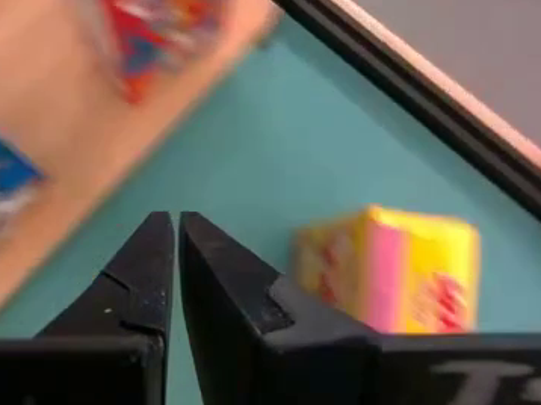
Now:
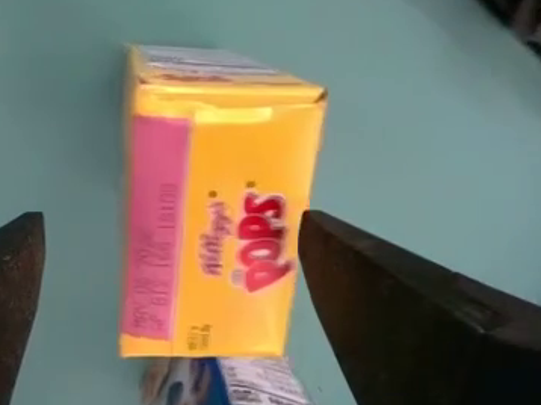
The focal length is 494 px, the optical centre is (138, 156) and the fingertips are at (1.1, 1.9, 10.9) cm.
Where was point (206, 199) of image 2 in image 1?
[414, 280]
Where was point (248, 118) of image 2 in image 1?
[434, 234]
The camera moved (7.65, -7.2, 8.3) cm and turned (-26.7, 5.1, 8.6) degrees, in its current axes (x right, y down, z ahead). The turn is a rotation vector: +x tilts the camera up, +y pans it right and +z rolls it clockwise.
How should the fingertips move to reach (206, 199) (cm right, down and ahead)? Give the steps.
Same point in image 1: (414, 280)
Lens distortion: small
With the camera's turn undone = (414, 280) rotated by (26.7, -5.1, -8.6) degrees = (359, 7)
Parallax in y = 7 - 199 = -192 px
Pixels from centre = 7 - 156 = -149 px
Depth = (focal length * move down - pixels from centre * move ahead) / parallax = (494 * (-7.2) - (-149) * 8.3) / (-192) = (-3556.8 - (-1236.7)) / (-192) = -2320.1 / (-192) = 12.1 cm
Right of the camera = (x - centre x) * depth / focal length = (206 - 138) * 12.1 / 494 = 1.7 cm
Down from the camera = (y - centre y) * depth / focal length = (199 - 156) * 12.1 / 494 = 1.1 cm
Offset = (right, down, depth) - fingertips = (1.7, 1.1, 12.1) - (1.1, 1.9, 10.9) = (0.6, -0.8, 1.2) cm
Would the fingertips close on that exact spot? maybe
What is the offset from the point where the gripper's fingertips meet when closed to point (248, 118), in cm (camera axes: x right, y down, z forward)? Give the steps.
Same point in image 1: (434, 234)
Lens distortion: small
With the camera's turn undone = (434, 234) rotated by (26.7, -5.1, -8.6) degrees = (382, -43)
Parallax in y = -43 - 118 = -161 px
Pixels from centre = -43 - 156 = -199 px
Depth = (focal length * move down - pixels from centre * move ahead) / parallax = (494 * (-7.2) - (-199) * 8.3) / (-161) = (-3556.8 - (-1651.7)) / (-161) = -1905.1 / (-161) = 11.8 cm
Right of the camera = (x - centre x) * depth / focal length = (248 - 138) * 11.8 / 494 = 2.6 cm
Down from the camera = (y - centre y) * depth / focal length = (118 - 156) * 11.8 / 494 = -0.9 cm
Offset = (right, down, depth) - fingertips = (2.6, -0.9, 11.8) - (1.1, 1.9, 10.9) = (1.5, -2.8, 0.9) cm
Would the fingertips close on that exact spot? no
